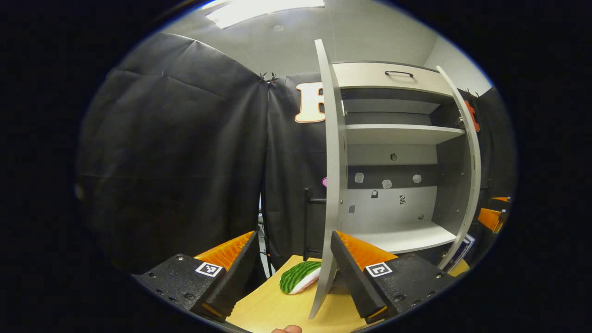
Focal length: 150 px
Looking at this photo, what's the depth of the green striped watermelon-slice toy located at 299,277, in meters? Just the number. 0.494
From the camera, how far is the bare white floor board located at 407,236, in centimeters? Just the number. 39.9
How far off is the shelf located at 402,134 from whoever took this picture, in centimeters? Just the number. 41.2
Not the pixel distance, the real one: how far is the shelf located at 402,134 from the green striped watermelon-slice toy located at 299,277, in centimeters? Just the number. 78.4
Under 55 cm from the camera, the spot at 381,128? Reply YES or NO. YES
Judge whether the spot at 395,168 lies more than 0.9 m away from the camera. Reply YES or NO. NO
